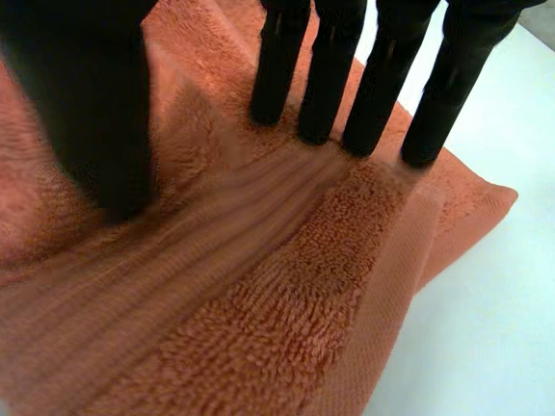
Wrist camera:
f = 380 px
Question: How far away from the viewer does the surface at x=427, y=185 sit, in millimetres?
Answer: around 174 millimetres

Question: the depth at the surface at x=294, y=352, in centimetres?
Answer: around 11.3 centimetres

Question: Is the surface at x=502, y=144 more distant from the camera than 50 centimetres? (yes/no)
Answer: no

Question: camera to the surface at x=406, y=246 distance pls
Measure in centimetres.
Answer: around 14.9 centimetres

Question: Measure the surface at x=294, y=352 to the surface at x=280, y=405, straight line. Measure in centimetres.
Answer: around 1.5 centimetres

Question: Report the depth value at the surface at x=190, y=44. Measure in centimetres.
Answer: around 19.7 centimetres

